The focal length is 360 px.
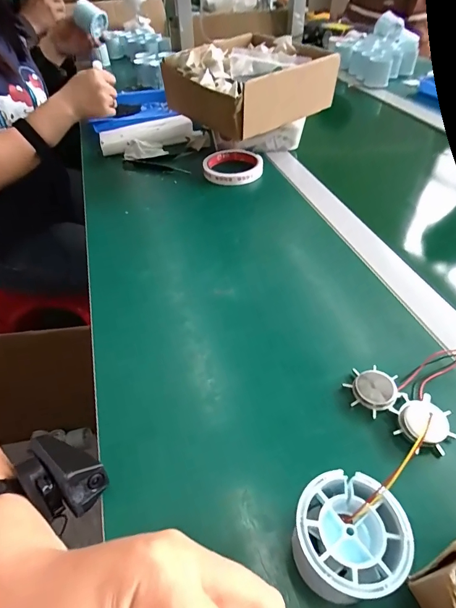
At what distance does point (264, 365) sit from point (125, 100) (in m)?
0.765

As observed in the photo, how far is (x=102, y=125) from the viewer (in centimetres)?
71.0

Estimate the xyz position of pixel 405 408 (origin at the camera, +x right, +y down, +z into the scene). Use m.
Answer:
(0.132, 0.077, 0.269)

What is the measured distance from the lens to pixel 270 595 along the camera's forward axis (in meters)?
0.151

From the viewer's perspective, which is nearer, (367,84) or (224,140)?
(224,140)

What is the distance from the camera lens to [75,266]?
0.808 metres

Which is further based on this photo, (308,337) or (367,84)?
(367,84)

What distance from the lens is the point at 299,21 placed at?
1.132 m

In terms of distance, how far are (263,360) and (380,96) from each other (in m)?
0.869

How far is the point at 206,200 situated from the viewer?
522 mm

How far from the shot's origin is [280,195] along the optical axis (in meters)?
0.545

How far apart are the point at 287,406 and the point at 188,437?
82 mm

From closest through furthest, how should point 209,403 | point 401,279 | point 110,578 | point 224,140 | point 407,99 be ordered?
point 110,578 < point 209,403 < point 224,140 < point 401,279 < point 407,99

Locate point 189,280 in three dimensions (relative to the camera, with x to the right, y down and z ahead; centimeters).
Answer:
(-4.3, -2.5, 40.2)

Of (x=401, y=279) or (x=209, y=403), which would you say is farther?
(x=401, y=279)

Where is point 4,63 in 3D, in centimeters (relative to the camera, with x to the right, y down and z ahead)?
(-36.6, -39.2, 59.9)

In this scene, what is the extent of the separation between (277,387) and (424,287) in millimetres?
611

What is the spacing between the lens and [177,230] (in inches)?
18.52

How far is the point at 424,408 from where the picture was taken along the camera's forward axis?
269mm

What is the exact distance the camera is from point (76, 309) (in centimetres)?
95.5

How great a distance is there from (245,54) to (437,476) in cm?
56.3

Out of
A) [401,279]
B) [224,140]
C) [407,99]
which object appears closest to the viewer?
[224,140]

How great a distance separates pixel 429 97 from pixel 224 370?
907mm
